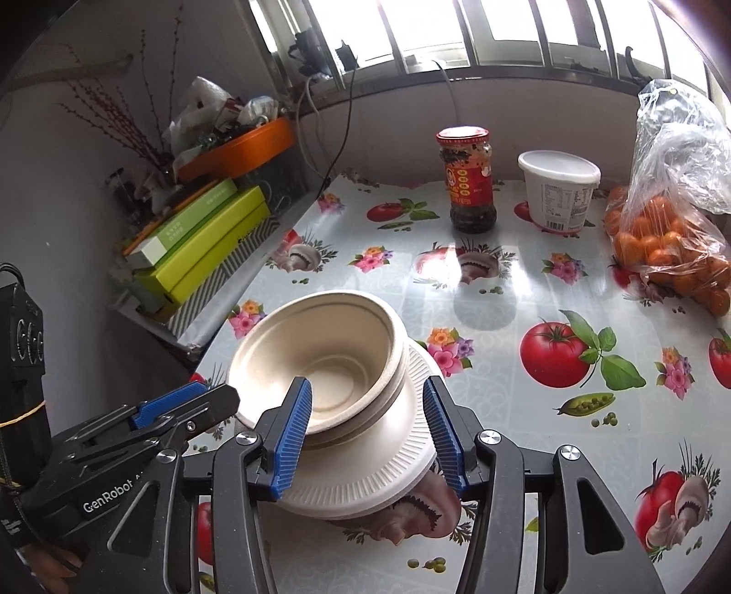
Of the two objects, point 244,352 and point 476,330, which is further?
point 476,330

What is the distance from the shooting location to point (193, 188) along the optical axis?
1.481 feet

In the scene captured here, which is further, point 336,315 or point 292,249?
point 292,249

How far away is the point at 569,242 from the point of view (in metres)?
0.287

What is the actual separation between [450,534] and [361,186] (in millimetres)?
565

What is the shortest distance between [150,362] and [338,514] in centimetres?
112.9

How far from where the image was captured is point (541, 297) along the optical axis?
0.245 metres

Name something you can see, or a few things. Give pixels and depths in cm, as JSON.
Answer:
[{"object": "tablecloth", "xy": [484, 293], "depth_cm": 27.3}]

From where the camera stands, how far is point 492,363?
0.218 metres

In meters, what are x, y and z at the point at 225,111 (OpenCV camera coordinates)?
(-0.322, -0.457, 0.467)

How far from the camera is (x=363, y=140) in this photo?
20.56 inches

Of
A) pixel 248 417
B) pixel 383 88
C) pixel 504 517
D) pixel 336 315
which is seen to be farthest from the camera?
pixel 383 88

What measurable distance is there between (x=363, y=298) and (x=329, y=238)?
25.0 cm

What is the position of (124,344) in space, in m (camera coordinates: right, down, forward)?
(-0.925, 0.133, 0.783)

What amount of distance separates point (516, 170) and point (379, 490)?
549mm

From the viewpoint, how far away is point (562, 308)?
228 mm

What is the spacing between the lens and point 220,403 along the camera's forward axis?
0.135m

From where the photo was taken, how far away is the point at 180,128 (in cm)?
42.8
